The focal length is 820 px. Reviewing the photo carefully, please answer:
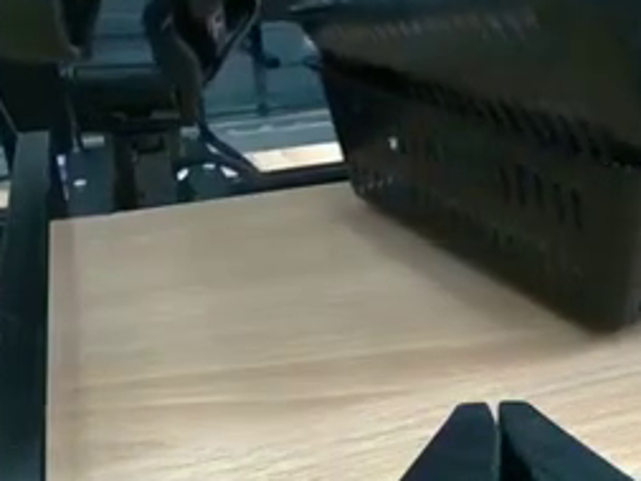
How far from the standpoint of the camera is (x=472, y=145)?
0.774ft

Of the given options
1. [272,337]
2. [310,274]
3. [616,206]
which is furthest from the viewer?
[310,274]

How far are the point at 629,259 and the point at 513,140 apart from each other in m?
0.045

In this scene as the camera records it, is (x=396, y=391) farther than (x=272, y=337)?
No

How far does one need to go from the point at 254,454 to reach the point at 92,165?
1.805 feet

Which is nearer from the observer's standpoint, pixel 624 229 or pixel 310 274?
pixel 624 229

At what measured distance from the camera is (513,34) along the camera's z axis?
19.3 cm

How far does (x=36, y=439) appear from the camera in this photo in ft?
0.465

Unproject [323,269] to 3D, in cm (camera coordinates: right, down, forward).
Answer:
(0.2, 1.0, 26.7)

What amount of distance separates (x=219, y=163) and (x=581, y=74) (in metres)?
0.514

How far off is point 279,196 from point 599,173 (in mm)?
155

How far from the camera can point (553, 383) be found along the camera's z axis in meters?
0.202

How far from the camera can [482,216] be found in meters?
0.248

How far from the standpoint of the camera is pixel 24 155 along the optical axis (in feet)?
0.935

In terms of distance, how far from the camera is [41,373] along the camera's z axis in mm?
161

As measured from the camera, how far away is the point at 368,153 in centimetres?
28.8

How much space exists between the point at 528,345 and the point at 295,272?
0.270ft

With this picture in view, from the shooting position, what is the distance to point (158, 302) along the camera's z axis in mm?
255

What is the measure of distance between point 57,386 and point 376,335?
8.3 cm

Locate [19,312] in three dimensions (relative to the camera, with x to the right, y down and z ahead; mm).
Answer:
(-63, 16, 184)

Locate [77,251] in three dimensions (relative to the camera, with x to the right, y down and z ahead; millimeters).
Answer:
(-80, 4, 292)

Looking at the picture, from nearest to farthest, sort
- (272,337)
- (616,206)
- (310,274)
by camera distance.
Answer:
(616,206) < (272,337) < (310,274)
